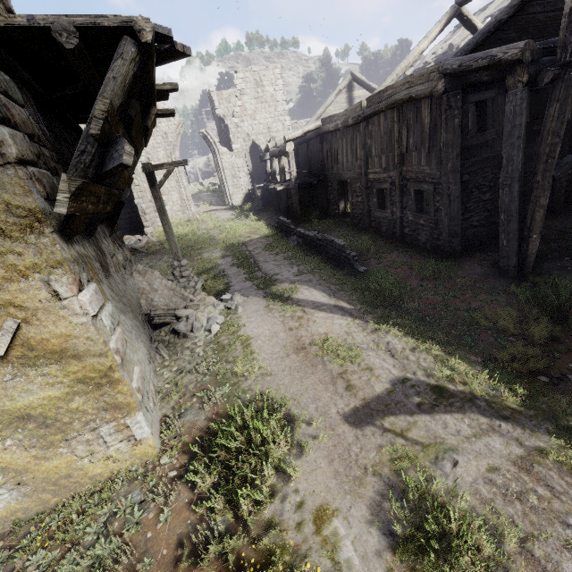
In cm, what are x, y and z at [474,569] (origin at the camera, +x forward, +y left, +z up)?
(285, -187, -283)

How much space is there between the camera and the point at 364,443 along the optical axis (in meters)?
4.34

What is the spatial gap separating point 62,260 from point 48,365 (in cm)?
147

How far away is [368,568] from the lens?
3.05 metres

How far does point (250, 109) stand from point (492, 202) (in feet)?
75.8

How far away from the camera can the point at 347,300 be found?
827 centimetres

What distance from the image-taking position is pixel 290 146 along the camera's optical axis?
16.9 meters

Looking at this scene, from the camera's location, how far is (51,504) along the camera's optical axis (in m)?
4.41

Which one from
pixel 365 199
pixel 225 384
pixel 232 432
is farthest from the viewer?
pixel 365 199

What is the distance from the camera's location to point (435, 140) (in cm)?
948

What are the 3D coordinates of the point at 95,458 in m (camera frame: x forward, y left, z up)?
(4.50, 3.00, -2.72)

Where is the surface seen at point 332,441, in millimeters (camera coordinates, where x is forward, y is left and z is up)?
(4457, -717, -2417)

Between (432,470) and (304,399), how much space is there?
7.26 ft

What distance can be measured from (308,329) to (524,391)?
432 cm

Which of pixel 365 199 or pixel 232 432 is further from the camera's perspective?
pixel 365 199

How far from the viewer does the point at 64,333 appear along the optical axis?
391 cm

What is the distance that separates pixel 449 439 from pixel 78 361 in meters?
5.45

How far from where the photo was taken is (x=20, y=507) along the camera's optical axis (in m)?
4.24

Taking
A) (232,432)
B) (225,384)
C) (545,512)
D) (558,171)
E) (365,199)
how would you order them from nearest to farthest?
(545,512) → (232,432) → (225,384) → (558,171) → (365,199)

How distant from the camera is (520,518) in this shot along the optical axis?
10.5 feet

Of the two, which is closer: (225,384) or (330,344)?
(225,384)

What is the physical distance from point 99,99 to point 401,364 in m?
6.29

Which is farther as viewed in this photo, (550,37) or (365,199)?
(365,199)
